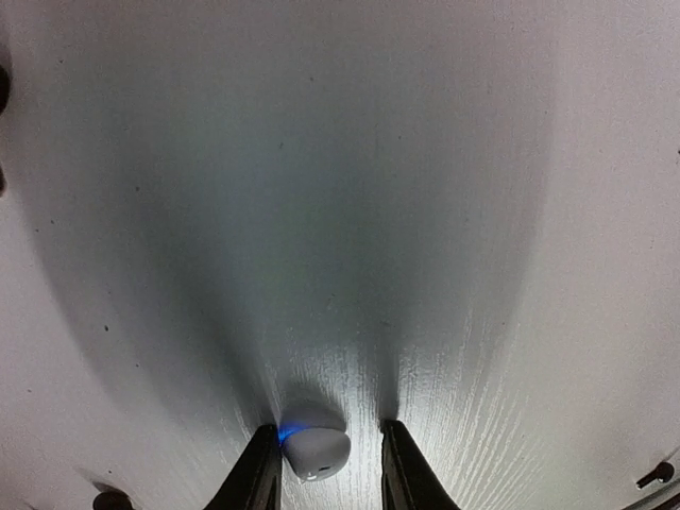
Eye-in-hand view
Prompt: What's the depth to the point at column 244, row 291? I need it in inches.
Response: Roughly 2.7 in.

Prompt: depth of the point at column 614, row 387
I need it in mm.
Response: It's about 97 mm away.

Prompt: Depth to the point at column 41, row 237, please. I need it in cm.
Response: Its depth is about 6.2 cm.

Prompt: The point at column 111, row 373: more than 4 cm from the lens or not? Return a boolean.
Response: True

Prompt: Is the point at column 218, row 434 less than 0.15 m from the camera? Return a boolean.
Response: True

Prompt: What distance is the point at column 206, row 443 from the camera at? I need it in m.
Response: The point at column 206, row 443 sits about 0.096 m away.

